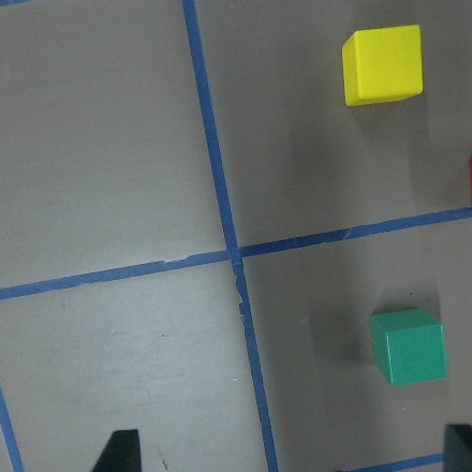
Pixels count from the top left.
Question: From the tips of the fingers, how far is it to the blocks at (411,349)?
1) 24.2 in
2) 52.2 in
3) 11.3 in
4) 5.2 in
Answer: 3)

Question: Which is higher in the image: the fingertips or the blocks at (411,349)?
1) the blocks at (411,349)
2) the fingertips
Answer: 1)

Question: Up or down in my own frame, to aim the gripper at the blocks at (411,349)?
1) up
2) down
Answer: 2)

